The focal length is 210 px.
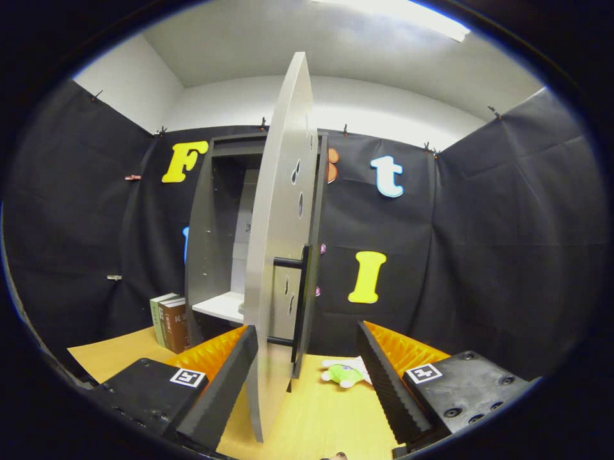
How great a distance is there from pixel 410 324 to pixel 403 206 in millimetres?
681

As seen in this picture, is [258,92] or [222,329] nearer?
[222,329]

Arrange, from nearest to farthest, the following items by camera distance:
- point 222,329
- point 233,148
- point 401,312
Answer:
1. point 233,148
2. point 222,329
3. point 401,312

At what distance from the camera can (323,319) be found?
0.89 metres

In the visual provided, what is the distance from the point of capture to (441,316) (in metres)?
0.74

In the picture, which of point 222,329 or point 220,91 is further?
point 220,91

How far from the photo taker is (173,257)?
35.49 inches

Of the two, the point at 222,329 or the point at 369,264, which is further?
the point at 369,264

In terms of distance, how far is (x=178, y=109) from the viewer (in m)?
1.03

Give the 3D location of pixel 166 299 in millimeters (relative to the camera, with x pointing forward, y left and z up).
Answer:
(636, 545, -303)

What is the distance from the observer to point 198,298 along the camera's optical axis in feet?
1.91

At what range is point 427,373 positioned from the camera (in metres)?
0.06

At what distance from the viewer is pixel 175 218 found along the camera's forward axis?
0.92 m

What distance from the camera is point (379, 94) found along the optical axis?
3.224 feet

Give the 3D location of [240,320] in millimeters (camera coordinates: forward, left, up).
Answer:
(523, 191, -293)

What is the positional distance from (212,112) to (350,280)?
1.35 meters

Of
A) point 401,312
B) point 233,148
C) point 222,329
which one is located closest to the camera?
point 233,148

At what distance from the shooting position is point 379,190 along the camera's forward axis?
3.007ft

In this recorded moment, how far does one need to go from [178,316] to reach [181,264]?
14.01 inches

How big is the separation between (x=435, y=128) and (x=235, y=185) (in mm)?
1172

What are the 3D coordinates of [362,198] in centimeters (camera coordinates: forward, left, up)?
(92.1, -25.4, 16.7)

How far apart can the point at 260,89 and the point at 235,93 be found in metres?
0.17

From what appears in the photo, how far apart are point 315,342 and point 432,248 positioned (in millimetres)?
765
